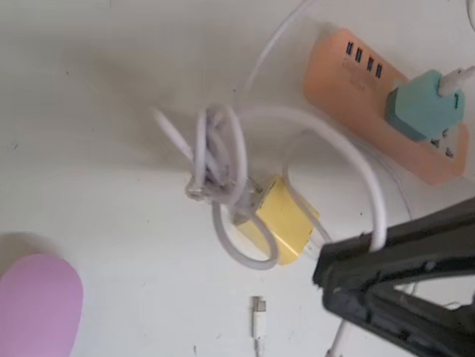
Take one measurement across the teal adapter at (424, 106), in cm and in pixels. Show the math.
Physical size ≈ 5.0 cm
Edges: (400, 85), (451, 130)
Size in pixels = sqrt((451 - 400)^2 + (130 - 85)^2) = 68 px
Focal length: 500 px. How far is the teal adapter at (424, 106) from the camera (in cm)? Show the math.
Depth = focal length * physical size / size in pixels = 500 * 5.0 / 68 = 36.8 cm
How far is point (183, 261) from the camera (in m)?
0.31
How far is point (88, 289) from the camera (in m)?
0.28
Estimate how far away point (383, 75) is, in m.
0.39
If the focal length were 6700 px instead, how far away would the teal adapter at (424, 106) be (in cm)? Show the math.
Depth = focal length * physical size / size in pixels = 6700 * 5.0 / 68 = 492.6 cm
